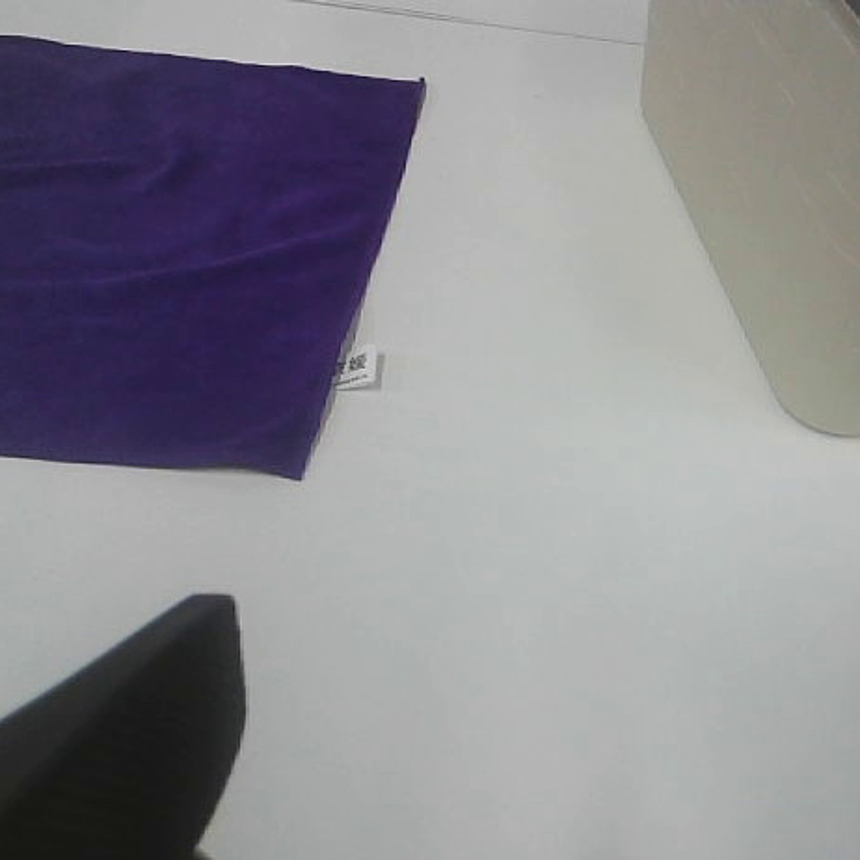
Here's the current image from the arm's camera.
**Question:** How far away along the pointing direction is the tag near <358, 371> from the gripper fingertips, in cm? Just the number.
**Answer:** 31.3

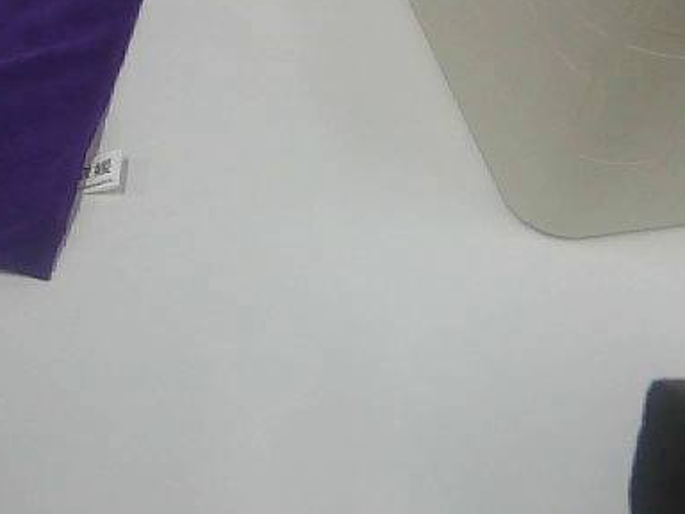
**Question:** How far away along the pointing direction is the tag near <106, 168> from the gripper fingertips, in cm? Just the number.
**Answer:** 31.8

